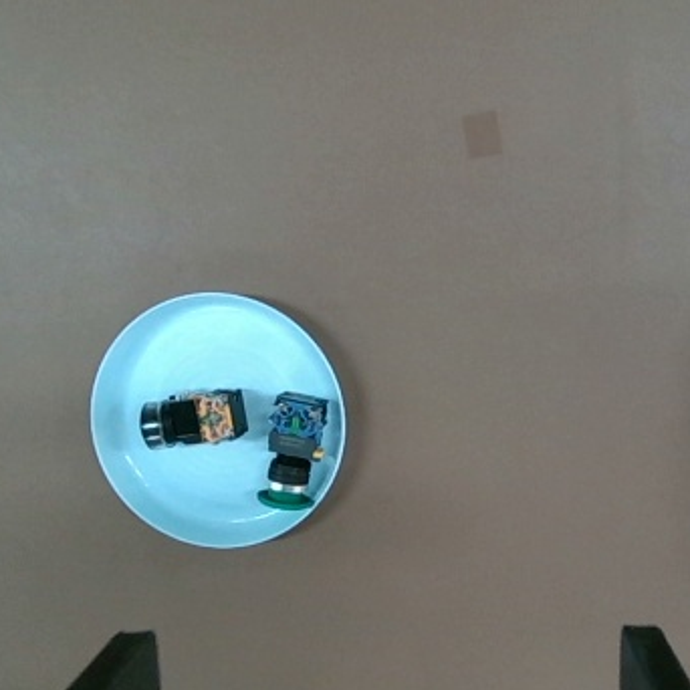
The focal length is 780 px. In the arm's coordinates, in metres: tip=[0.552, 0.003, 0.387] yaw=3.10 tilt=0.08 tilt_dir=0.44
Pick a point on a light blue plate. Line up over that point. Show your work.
Light blue plate: pixel (210, 339)
Going straight down, the gripper lands at: (469, 365)
Error right in the image ≈ -0.186 m
Error up in the image ≈ 0.020 m
Image right, in the arm's axes = (cos(yaw), sin(yaw)) = (cos(3.10), sin(3.10)) = (-0.999, 0.042)
Image up, in the arm's axes = (-sin(yaw), cos(yaw)) = (-0.042, -0.999)
Move = error right × image right + error up × image up = -0.186 × (-0.999, 0.042) + 0.020 × (-0.042, -0.999) = (0.185, -0.028) m
Goal = tip + move = (0.552, 0.003) + (0.185, -0.028) = (0.737, -0.025) m
Distance to move = √(0.185² + (-0.028)²) = 0.187 m
Lined up already (within 0.02 m)? 0.187 ≥ 0.02, so no
